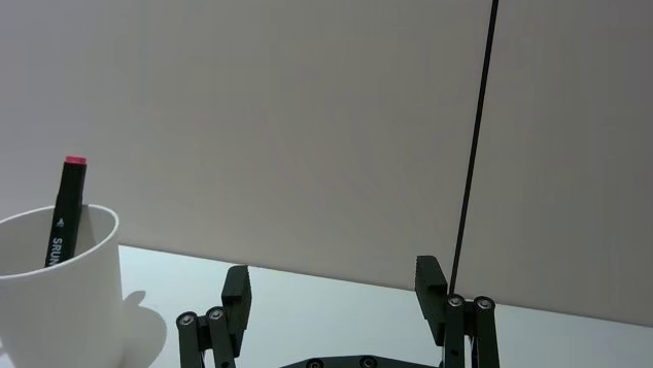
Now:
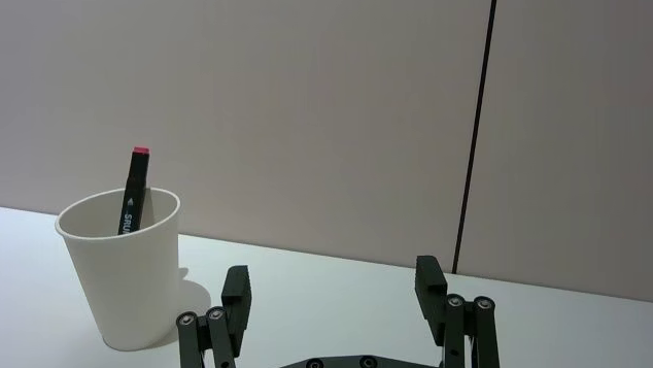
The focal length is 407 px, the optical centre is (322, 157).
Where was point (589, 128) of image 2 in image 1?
[610, 135]
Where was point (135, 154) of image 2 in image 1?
[67, 165]
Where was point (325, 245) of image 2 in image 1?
[303, 263]
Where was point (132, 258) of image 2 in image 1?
[52, 297]
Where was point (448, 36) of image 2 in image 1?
[444, 24]
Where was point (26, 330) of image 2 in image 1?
out of view
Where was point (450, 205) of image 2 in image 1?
[444, 221]
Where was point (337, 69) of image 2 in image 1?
[313, 63]
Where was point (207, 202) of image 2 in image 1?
[169, 213]
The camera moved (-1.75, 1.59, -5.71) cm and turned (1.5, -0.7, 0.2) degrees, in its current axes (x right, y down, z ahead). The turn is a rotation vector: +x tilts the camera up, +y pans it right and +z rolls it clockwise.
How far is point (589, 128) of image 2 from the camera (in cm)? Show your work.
Same point in image 1: (610, 135)
Lens distortion: small
Corrected for the turn = (610, 135) rotated by (-1.5, 0.7, -0.2) degrees = (617, 145)
Shift in x = 617 - 589 = 28 px
Pixels from centre = 617 - 322 = 295 px
Depth = (focal length × move right - pixels from centre × move ahead) / shift = (407 × (-1.75) - 295 × (-5.71)) / 28 = (-712.25 - (-1684.45)) / 28 = 972.2 / 28 = 34.7 cm
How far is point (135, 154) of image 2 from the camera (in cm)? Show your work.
Same point in image 1: (67, 165)
Lens distortion: small
Corrected for the turn = (67, 165) rotated by (-1.5, 0.7, -0.2) degrees = (74, 176)
Shift in x = 74 - 135 = -61 px
Pixels from centre = 74 - 322 = -248 px
Depth = (focal length × move right - pixels from centre × move ahead) / shift = (407 × (-1.75) - (-248) × (-5.71)) / (-61) = (-712.25 - 1416.08) / (-61) = -2128.33 / (-61) = 34.9 cm
